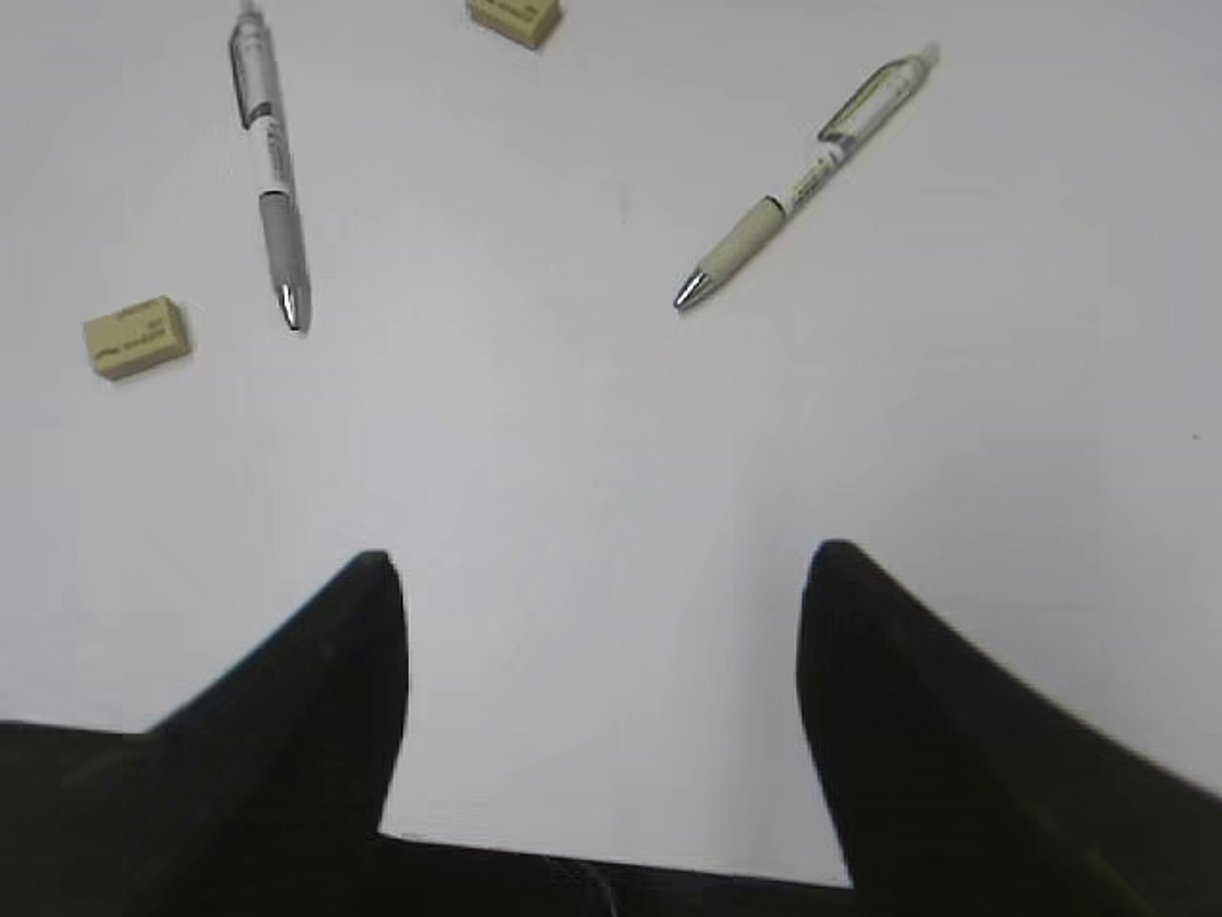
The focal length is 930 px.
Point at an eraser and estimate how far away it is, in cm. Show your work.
Position in the image: (138, 335)
Edge pixels: (126, 309), (147, 367)
Span in the image = sqrt((147 - 126)^2 + (367 - 309)^2) = 62 px
Physical span ≈ 2.3 cm
Distance = focal length * physical span / span in the image = 930 * 2.3 / 62 = 34.5 cm
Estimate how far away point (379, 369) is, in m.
0.35
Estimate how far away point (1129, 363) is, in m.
0.34
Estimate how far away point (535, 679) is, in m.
0.32
